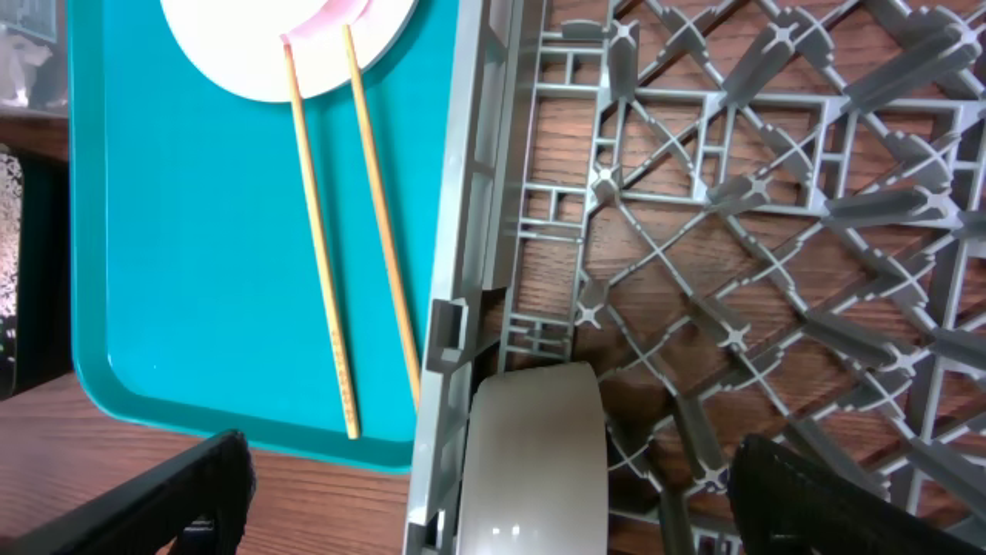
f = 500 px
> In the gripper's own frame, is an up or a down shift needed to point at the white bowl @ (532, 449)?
Down
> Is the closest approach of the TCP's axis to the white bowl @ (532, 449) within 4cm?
No
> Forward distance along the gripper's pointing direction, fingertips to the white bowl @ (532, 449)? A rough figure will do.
Approx. 0.06m
